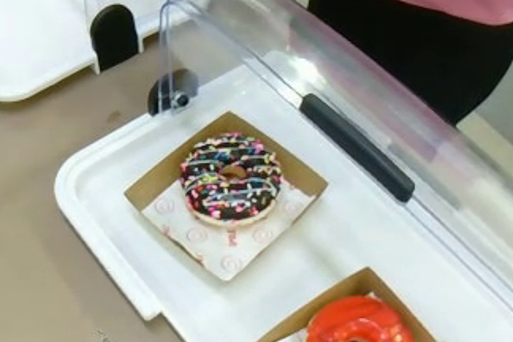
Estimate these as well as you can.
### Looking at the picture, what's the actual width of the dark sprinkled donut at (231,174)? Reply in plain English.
That'd be about 0.09m.

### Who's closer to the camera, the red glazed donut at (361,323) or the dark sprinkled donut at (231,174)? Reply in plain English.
It's the red glazed donut.

